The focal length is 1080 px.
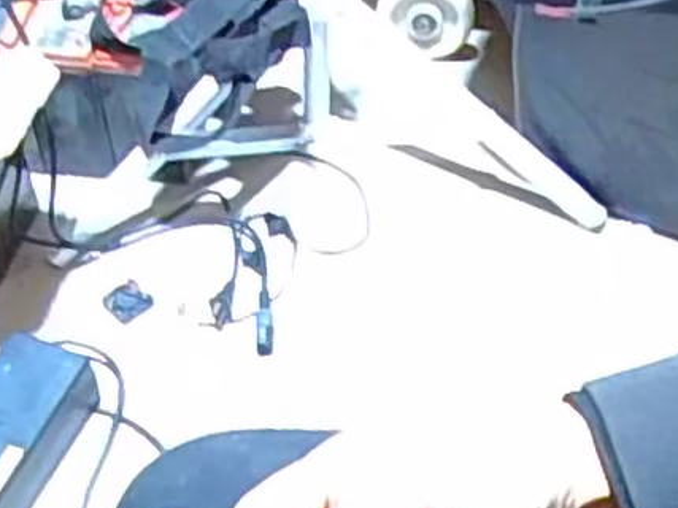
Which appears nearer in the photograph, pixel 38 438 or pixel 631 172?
pixel 38 438

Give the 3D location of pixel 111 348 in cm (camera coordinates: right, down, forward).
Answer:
(-21.2, 8.8, 101.2)

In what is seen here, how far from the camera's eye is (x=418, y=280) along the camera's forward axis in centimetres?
109.3

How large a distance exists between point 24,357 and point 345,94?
0.483m

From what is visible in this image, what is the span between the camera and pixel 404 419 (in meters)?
1.037

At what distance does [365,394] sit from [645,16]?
42.5cm

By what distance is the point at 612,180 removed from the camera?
1069 mm

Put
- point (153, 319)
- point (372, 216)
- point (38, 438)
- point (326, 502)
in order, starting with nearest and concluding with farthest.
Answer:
point (326, 502) < point (38, 438) < point (153, 319) < point (372, 216)

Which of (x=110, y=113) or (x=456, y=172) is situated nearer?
(x=110, y=113)

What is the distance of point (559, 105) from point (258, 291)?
1.106 feet

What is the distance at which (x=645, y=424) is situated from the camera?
368 millimetres

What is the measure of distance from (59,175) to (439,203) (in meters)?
0.397

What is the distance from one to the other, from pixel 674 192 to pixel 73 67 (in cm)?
58.7

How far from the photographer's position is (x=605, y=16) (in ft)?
2.871

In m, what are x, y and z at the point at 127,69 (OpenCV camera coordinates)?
(-0.196, -0.172, 1.008)

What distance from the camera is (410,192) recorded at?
1.147 metres

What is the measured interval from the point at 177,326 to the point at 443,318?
265 millimetres

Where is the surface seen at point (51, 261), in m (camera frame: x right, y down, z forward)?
(-0.278, 0.007, 1.050)

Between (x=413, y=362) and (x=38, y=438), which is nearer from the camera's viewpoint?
(x=38, y=438)

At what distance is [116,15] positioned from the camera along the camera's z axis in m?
1.042

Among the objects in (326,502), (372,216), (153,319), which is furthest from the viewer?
(372,216)

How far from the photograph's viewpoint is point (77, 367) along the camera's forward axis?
91.4cm

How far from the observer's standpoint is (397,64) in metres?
1.228
